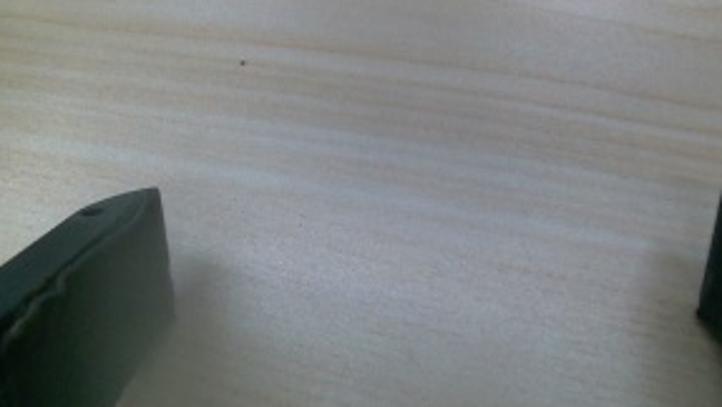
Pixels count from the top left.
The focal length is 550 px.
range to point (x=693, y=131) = 0.109 metres
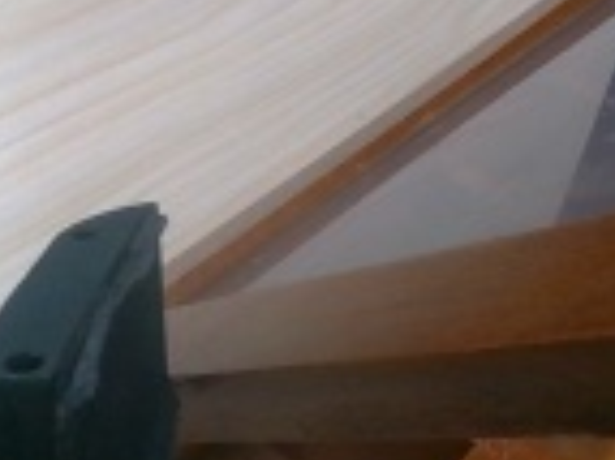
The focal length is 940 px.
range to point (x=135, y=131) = 0.317 metres
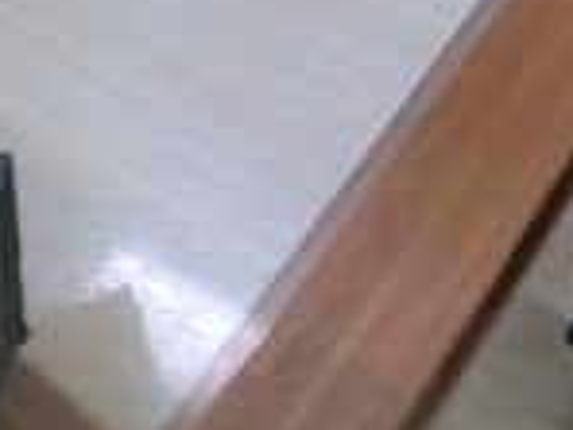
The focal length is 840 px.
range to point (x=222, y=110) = 0.170 metres
